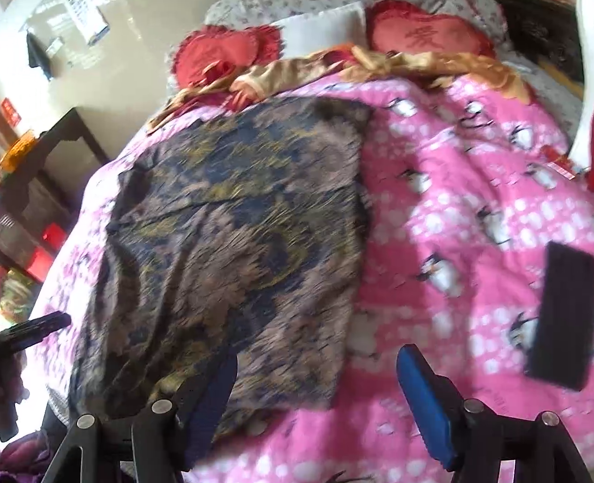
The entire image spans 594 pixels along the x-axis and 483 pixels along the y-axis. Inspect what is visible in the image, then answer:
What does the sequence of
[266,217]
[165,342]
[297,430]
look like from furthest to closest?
[266,217]
[165,342]
[297,430]

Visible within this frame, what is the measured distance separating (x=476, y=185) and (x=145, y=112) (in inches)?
71.08

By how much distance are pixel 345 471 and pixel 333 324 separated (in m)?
0.118

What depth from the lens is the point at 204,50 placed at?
81.4 centimetres

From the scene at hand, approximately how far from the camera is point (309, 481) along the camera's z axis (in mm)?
150

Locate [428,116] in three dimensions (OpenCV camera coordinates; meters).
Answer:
(0.188, -0.189, 0.356)

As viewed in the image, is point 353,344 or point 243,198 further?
point 243,198

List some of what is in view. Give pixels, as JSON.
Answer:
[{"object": "red heart-shaped cushions", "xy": [425, 37]}]

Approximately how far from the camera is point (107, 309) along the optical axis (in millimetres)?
337

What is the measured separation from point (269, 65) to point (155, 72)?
3.955 ft

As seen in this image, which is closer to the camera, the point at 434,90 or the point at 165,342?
the point at 165,342

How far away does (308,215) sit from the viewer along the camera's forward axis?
316mm

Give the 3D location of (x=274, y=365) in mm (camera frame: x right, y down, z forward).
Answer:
(-18, 91, 195)

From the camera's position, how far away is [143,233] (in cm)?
40.9

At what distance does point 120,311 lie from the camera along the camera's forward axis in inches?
12.54

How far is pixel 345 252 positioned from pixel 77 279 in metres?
0.485

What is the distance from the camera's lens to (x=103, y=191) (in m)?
0.561

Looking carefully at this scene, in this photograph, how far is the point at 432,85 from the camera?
0.491 metres
